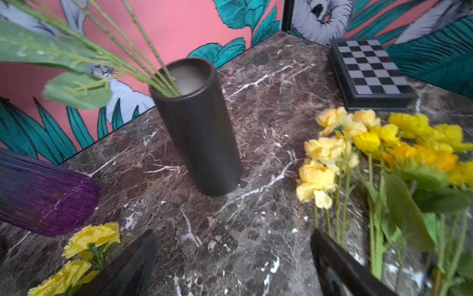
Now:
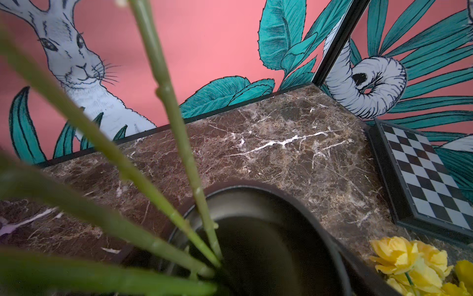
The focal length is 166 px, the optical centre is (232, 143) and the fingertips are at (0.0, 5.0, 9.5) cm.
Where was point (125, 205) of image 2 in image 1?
[151, 148]
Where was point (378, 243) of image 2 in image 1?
[319, 118]
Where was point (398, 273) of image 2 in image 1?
[331, 130]
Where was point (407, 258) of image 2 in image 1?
[335, 117]
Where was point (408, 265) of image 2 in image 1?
[336, 121]
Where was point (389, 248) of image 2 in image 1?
[324, 117]
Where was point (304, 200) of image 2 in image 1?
[274, 115]
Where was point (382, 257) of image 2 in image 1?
[323, 126]
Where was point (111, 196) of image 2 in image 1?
[141, 146]
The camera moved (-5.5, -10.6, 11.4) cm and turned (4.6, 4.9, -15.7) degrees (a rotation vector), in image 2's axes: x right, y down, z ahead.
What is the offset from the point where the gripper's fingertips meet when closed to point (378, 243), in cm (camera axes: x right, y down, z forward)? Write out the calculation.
Match in image 1: (319, 118)
Lens distortion: small, but non-square pixels can throw off triangulation
Estimated depth ≈ 23.1 cm
Right of the camera ≈ 20.4 cm
Down from the camera ≈ 13.1 cm
Offset = (right, down, depth) - fingertips = (20.4, 13.1, 23.1) - (0.0, 5.0, 9.5) = (20.4, 8.1, 13.6) cm
Between the fingers? no
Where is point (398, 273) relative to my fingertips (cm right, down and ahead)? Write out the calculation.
Match in image 1: (331, 130)
Lens distortion: small, but non-square pixels can throw off triangulation
Estimated depth ≈ 21.1 cm
Right of the camera ≈ 21.2 cm
Down from the camera ≈ 15.5 cm
Offset = (right, down, depth) - fingertips = (21.2, 15.5, 21.1) - (0.0, 5.0, 9.5) = (21.2, 10.5, 11.6) cm
Between the fingers? no
